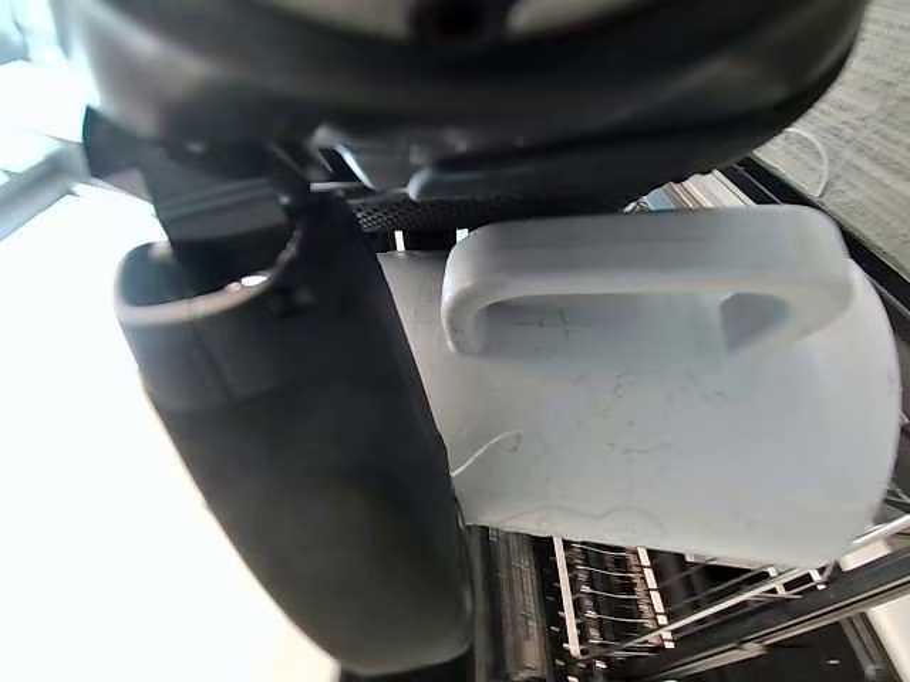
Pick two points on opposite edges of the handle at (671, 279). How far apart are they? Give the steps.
Physical size ≈ 5.8 cm
Endpoints: (444, 279), (849, 279)
Size in pixels = 849 - 444 = 405 px
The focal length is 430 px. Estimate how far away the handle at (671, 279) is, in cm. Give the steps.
Depth = focal length * physical size / size in pixels = 430 * 5.8 / 405 = 6.2 cm
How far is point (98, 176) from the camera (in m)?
0.052
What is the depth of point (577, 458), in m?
0.081
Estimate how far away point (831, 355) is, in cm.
7.8
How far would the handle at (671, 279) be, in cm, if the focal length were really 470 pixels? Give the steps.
Depth = focal length * physical size / size in pixels = 470 * 5.8 / 405 = 6.7 cm
